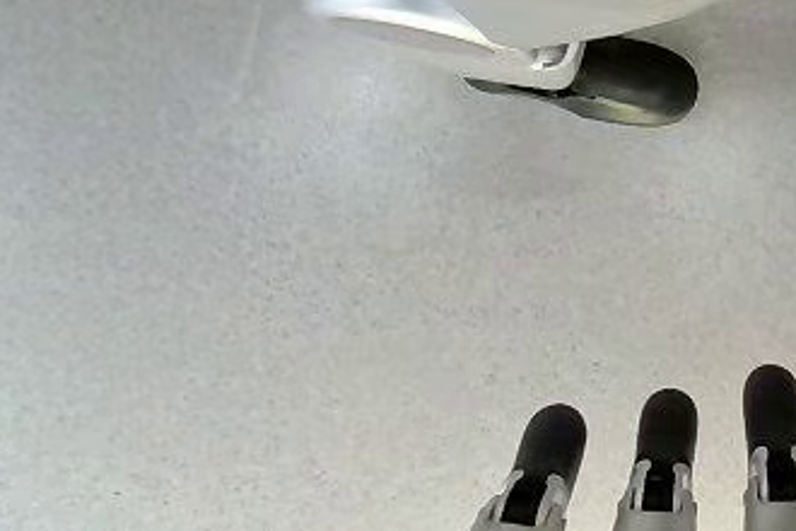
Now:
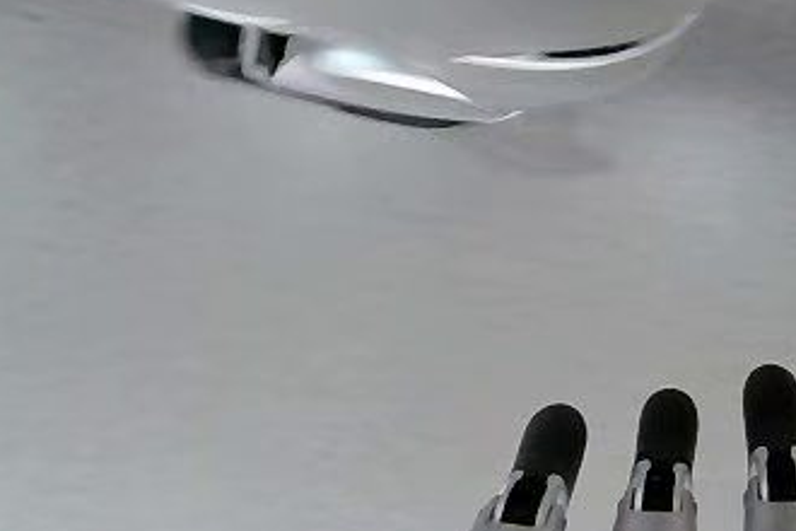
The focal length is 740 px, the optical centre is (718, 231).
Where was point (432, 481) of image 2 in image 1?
[455, 455]
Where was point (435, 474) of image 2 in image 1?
[458, 448]
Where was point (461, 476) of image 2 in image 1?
[485, 452]
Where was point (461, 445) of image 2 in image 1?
[487, 419]
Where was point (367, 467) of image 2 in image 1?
[390, 438]
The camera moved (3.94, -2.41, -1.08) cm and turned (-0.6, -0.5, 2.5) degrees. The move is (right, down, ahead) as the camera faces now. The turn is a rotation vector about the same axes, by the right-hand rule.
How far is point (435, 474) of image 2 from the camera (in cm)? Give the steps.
Same point in image 1: (458, 448)
Lens distortion: small
With the camera's turn undone = (458, 448) rotated by (0.6, 0.5, -2.5) degrees = (475, 450)
Parallax in x = 475 - 435 = 40 px
Pixels from centre = 475 - 718 = -243 px
Depth = (focal length * move right - pixels from centre * move ahead) / parallax = (740 * 3.94 - (-243) * (-1.08)) / 40 = (2915.6 - 262.44) / 40 = 2653.16 / 40 = 66.3 cm
